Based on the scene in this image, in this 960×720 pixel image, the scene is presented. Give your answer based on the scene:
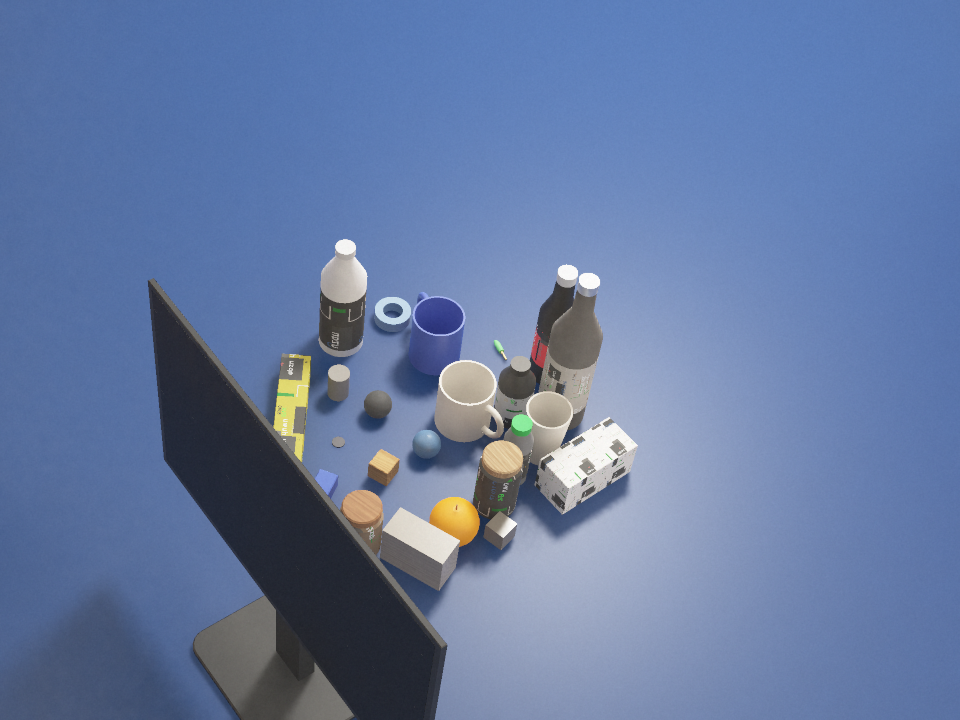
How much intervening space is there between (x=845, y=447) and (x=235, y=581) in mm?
959

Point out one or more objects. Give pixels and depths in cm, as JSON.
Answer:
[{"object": "bottle", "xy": [342, 302], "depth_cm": 237.1}, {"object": "cube", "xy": [500, 530], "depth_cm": 225.8}]

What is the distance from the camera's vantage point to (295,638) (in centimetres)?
202.8

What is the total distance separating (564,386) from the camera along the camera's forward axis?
2.339 metres

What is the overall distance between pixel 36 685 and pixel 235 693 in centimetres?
25.9

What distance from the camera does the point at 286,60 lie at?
2899 millimetres

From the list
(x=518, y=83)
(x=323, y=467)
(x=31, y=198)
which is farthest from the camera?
(x=518, y=83)

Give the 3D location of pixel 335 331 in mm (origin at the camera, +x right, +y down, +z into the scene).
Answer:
(-221, -44, 2424)

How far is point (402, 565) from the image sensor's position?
2228mm

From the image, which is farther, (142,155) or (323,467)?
(142,155)

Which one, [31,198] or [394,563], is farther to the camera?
[31,198]

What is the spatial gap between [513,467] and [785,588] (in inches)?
17.18

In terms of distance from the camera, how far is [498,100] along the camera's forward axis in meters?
2.888

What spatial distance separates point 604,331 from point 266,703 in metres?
0.843

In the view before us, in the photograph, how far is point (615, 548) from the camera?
90.43 inches

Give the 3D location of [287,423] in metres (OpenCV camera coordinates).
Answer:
(-0.283, 0.093, 2.328)

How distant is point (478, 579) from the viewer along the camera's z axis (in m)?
2.240

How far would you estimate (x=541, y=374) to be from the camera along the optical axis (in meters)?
2.458
